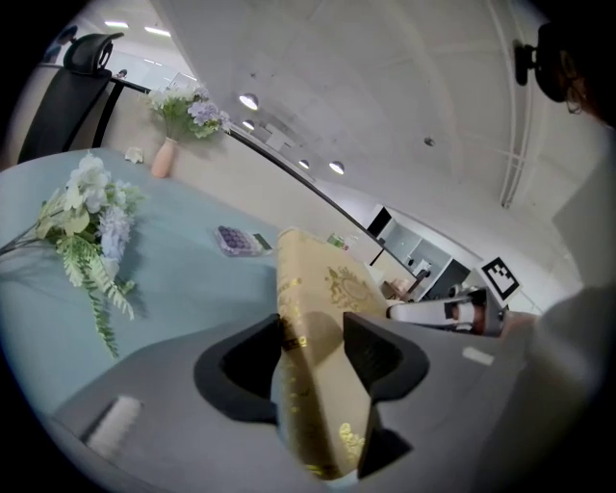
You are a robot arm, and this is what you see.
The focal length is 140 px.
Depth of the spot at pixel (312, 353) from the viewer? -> 0.08 m
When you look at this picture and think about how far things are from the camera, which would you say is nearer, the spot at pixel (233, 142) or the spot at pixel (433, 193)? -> The spot at pixel (233, 142)
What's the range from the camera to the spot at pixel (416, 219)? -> 3.08 m
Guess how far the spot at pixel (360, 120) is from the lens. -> 2.93 m
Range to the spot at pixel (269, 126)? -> 4.95 m
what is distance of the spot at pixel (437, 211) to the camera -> 2.70 m
